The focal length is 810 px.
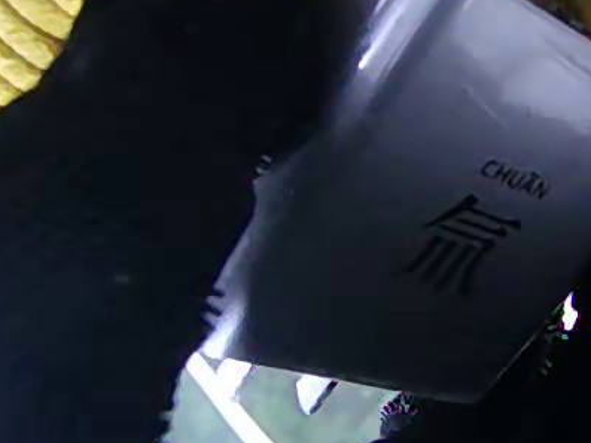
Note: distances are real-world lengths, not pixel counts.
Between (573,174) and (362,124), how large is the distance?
0.099 ft

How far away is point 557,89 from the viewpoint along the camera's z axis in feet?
0.305

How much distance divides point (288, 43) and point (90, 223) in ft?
0.091

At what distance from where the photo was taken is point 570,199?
0.102 m

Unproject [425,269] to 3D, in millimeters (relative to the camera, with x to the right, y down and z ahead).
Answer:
(17, 6, 104)

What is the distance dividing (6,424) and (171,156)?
0.025 meters

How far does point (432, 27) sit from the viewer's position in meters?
0.084

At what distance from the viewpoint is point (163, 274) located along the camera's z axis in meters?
0.076

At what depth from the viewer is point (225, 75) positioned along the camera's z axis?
0.081 metres

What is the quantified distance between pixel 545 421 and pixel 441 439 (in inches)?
0.61

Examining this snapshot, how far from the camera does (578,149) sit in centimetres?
9.8

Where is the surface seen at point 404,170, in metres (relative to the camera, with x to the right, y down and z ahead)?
(0.013, -0.006, 0.094)

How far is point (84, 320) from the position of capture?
7.2 cm

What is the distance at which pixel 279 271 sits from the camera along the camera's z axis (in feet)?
0.322

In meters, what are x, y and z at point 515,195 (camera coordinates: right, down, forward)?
(0.028, -0.003, 0.100)

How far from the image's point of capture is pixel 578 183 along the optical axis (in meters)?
0.101
